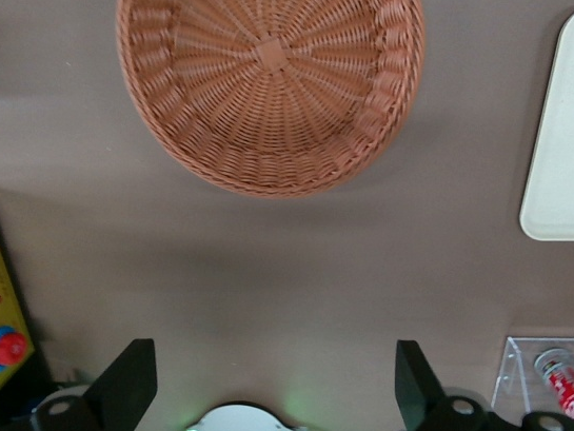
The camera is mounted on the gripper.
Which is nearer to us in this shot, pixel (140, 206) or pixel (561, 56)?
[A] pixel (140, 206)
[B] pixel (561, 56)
B

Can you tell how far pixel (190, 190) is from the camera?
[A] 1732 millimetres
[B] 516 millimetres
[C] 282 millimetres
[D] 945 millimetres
B

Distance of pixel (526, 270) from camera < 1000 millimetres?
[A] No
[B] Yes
B

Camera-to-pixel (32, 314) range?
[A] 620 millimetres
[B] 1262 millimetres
A

